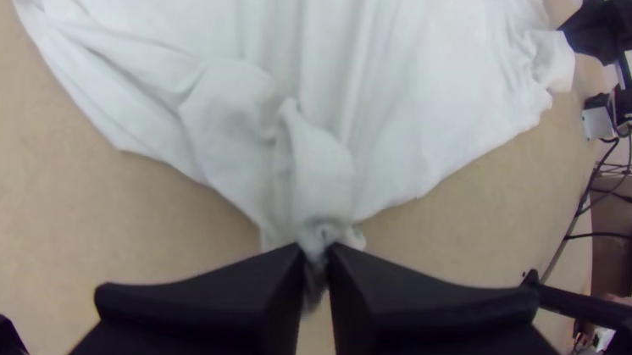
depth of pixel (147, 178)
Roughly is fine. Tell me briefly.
Depth: 0.16 metres.
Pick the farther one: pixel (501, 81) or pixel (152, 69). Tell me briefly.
Pixel (501, 81) lies farther out.
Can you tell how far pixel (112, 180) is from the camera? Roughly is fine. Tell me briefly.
Estimated at 0.15 metres.
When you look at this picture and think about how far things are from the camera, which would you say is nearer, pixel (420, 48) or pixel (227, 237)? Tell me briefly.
Pixel (227, 237) is the nearer one.
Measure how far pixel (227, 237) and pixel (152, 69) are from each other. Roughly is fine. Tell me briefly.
My estimate is 0.12 metres.
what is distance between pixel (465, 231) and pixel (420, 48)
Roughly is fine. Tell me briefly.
roughly 0.16 metres
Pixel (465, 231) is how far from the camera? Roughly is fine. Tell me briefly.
Maybe 0.23 metres.
